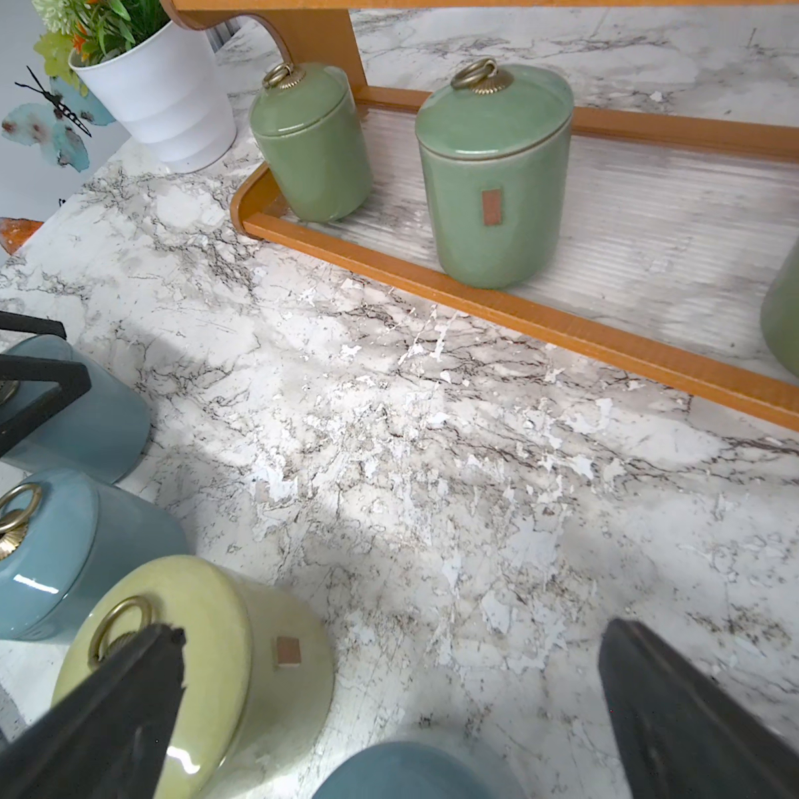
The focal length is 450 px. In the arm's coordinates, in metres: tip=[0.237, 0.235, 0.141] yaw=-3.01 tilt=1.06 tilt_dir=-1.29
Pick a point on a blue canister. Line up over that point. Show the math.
Blue canister: pixel (68, 531)
Where the gripper would land: (457, 682)
Offset right in the image: about -0.163 m
Offset up in the image: about 0.052 m
Image right, in the arm's axes = (cos(yaw), sin(yaw)) = (cos(-3.01), sin(-3.01)) = (-0.991, -0.131)
Image up, in the arm's axes = (-sin(yaw), cos(yaw)) = (0.131, -0.991)
Move = offset right * image right + offset up * image up = -0.163 * (-0.991, -0.131) + 0.052 * (0.131, -0.991) = (0.168, -0.030) m
Goal = tip + move = (0.237, 0.235) + (0.168, -0.030) = (0.405, 0.205) m
Distance to move = sqrt(0.168^2 + (-0.030)^2) = 0.171 m
Already lined up (within 0.02 m)? 0.171 >= 0.02, so no
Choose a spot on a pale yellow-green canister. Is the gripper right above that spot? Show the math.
Pale yellow-green canister: pixel (255, 653)
Where the gripper would land: (457, 682)
Offset right in the image: about -0.060 m
Offset up in the image: about 0.005 m
Image right, in the arm's axes = (cos(yaw), sin(yaw)) = (cos(-3.01), sin(-3.01)) = (-0.991, -0.131)
Image up, in the arm's axes = (-sin(yaw), cos(yaw)) = (0.131, -0.991)
Move = offset right * image right + offset up * image up = -0.060 * (-0.991, -0.131) + 0.005 * (0.131, -0.991) = (0.060, 0.003) m
Goal = tip + move = (0.237, 0.235) + (0.060, 0.003) = (0.297, 0.238) m
Distance to move = sqrt(0.060^2 + 0.003^2) = 0.060 m
Lined up (within 0.02 m)? 0.060 >= 0.02, so no
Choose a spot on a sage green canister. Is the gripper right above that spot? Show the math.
Sage green canister: pixel (495, 123)
Where the gripper would land: (457, 682)
Offset right in the image: about 0.050 m
Offset up in the image: about 0.207 m
Image right, in the arm's axes = (cos(yaw), sin(yaw)) = (cos(-3.01), sin(-3.01)) = (-0.991, -0.131)
Image up, in the arm's axes = (-sin(yaw), cos(yaw)) = (0.131, -0.991)
Move = offset right * image right + offset up * image up = 0.050 * (-0.991, -0.131) + 0.207 * (0.131, -0.991) = (-0.022, -0.212) m
Goal = tip + move = (0.237, 0.235) + (-0.022, -0.212) = (0.215, 0.023) m
Distance to move = sqrt((-0.022)^2 + (-0.212)^2) = 0.213 m
Lined up (within 0.02 m)? 0.213 >= 0.02, so no
